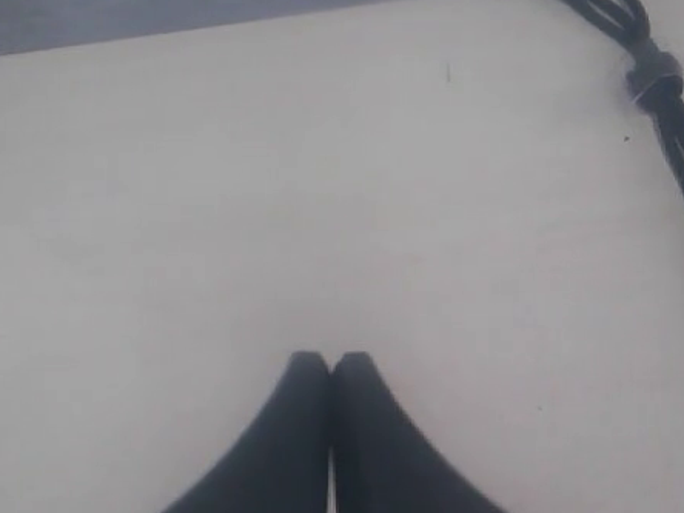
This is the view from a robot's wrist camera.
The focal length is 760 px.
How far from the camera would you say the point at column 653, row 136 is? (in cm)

About 43.4 centimetres.

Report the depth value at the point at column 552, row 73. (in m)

About 0.468 metres.

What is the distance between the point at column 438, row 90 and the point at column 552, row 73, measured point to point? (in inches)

About 2.8 inches.

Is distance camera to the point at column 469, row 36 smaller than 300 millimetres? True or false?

False.

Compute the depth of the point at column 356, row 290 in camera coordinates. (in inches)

About 15.2 inches.

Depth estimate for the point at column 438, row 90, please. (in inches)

About 18.3 inches.

